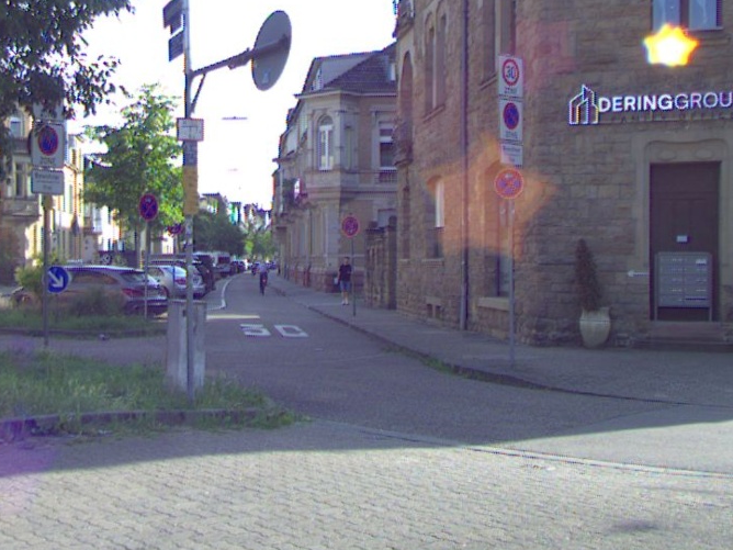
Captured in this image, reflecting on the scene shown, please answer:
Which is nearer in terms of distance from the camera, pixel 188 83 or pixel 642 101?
pixel 188 83

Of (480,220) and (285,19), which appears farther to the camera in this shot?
(480,220)

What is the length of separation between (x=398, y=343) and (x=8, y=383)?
1274 centimetres

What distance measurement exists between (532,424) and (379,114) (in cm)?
4445

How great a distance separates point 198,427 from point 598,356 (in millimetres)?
10153

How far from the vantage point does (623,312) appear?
19541 millimetres

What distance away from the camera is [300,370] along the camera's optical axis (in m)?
15.5

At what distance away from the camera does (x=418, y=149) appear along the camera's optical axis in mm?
29708

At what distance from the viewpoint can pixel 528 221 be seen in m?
20.5

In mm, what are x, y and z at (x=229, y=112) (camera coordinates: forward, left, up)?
(54662, 6917, 7901)

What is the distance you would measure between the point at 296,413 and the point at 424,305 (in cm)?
1884

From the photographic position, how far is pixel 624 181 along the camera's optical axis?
19545 mm

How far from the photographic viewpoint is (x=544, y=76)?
1972 centimetres

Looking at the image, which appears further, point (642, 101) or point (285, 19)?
point (642, 101)

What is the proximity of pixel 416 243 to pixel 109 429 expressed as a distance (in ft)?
73.3

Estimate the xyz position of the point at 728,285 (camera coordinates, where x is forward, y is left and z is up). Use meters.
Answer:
(19.39, -5.79, -0.16)

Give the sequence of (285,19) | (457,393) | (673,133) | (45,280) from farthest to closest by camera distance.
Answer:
(45,280), (673,133), (457,393), (285,19)

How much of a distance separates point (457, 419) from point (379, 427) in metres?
1.15

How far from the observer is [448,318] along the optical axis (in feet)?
86.1

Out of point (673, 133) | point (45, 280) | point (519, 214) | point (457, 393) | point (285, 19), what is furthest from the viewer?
point (45, 280)

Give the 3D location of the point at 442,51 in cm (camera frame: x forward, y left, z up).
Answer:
(2724, -175, 523)

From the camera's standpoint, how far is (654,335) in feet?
63.7

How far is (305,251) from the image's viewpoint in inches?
2805
